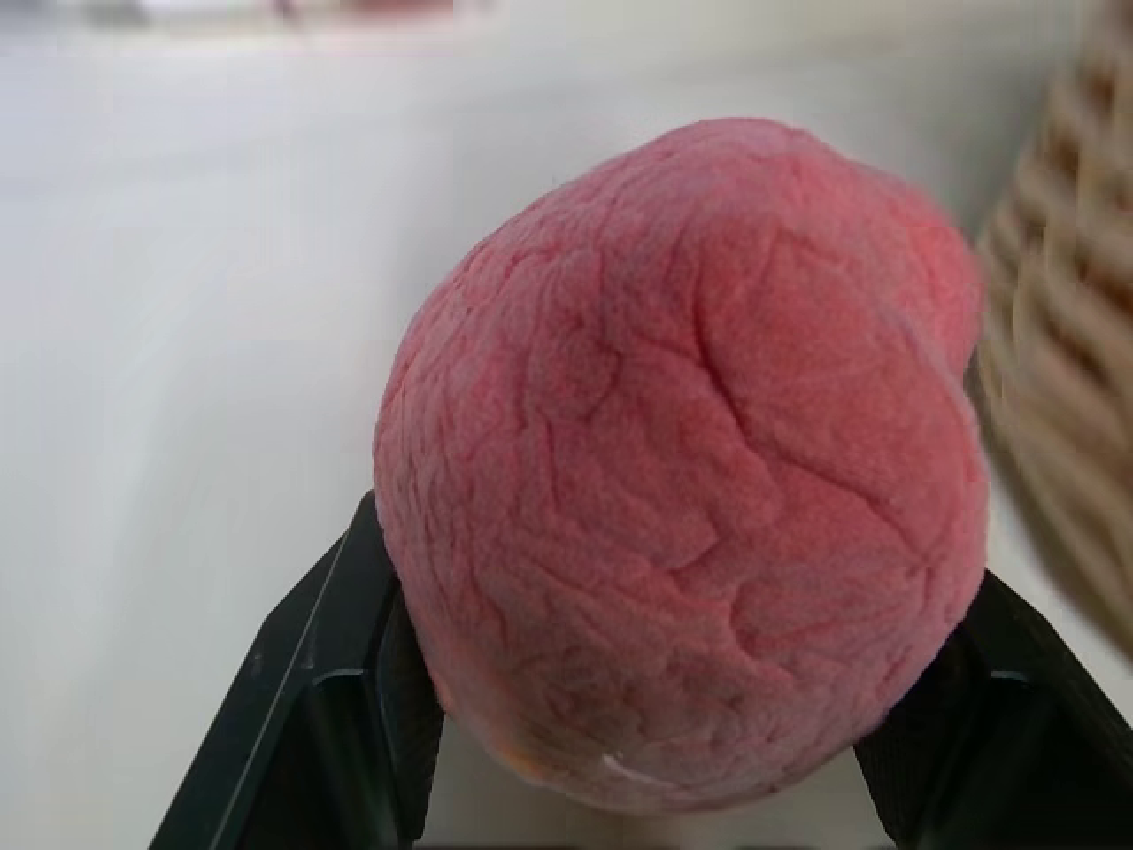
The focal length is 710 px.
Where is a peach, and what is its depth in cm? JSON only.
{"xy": [691, 461], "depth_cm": 5.4}
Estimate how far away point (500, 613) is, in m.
0.058
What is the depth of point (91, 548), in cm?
12.2
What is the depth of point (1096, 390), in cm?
9.1
